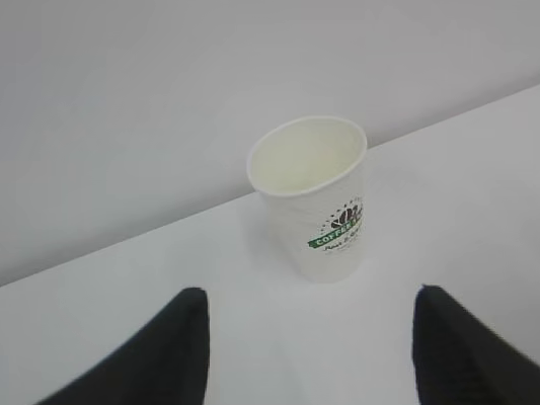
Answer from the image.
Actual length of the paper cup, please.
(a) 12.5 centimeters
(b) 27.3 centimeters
(a)
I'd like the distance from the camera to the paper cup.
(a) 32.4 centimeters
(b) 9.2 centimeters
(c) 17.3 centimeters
(a)
